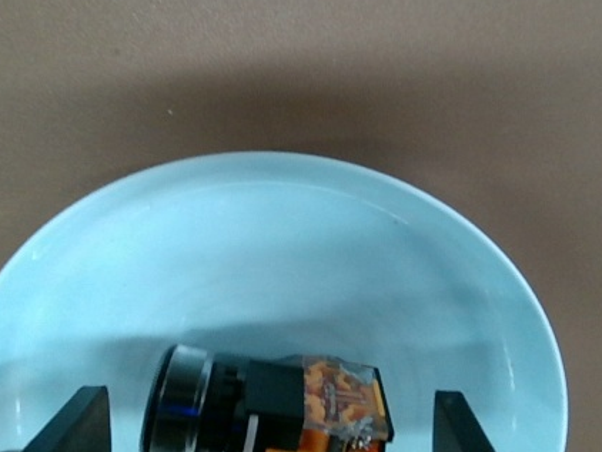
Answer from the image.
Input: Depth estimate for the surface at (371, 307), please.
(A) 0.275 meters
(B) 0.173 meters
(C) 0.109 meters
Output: (B)
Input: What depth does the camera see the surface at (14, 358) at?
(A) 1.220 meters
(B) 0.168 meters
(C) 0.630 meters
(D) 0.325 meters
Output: (B)
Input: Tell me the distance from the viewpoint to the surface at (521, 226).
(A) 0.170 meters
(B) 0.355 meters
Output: (A)
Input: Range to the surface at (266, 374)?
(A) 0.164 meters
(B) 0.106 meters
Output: (A)
